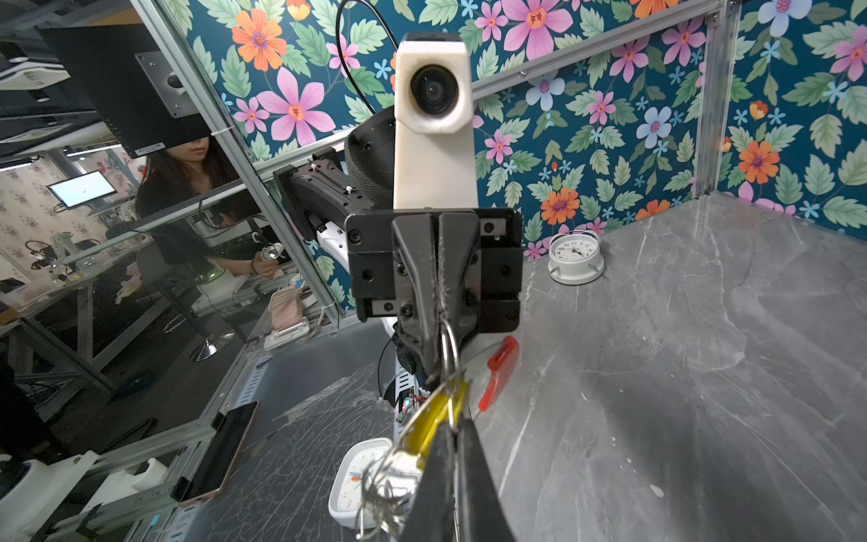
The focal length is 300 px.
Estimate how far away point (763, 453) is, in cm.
33.6
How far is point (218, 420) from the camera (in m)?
0.616
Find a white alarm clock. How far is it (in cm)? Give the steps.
Position in the image: (576, 264)
Edge pixels: (571, 232), (579, 284)
Size in the image = √((579 - 571)² + (284 - 232)²) = 53 px
Actual size ≈ 11.9 cm
Distance = focal length · actual size / size in the image = 300 · 11.9 / 53 = 67.4 cm
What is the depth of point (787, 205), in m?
0.633
